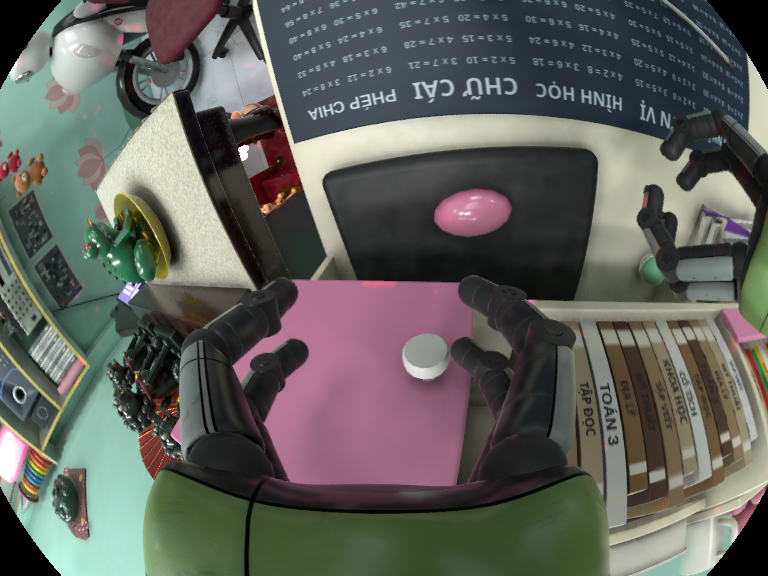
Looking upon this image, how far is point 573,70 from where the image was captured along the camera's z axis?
6.23 inches

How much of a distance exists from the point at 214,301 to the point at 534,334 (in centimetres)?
39.2

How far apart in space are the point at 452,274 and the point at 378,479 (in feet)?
0.923

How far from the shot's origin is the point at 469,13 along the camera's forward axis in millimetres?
154

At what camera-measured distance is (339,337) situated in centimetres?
22.0

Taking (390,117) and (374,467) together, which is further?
(390,117)

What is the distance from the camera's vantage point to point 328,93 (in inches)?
10.07

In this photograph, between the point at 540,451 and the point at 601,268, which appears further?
the point at 601,268

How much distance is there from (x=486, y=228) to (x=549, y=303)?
0.346 ft

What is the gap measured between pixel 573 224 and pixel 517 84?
0.579 feet

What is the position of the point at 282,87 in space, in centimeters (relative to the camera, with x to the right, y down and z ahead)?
(-13.5, -26.7, 25.6)

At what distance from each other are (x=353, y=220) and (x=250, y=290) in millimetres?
175

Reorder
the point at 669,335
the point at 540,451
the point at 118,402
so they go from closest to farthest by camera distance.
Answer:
the point at 540,451, the point at 669,335, the point at 118,402

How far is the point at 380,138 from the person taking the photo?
0.940 feet

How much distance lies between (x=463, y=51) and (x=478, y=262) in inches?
10.39

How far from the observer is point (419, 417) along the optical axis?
152 millimetres

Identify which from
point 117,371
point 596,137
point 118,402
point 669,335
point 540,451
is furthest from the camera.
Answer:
point 117,371

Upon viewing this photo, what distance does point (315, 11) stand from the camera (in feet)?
0.583

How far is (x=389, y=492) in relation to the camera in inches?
1.19

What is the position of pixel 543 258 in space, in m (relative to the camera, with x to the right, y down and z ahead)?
(0.208, -0.038, 0.294)

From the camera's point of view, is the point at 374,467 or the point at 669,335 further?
the point at 669,335

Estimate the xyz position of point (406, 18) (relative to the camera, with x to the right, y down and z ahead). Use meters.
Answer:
(0.025, -0.294, 0.174)

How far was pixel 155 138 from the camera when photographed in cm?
20.0
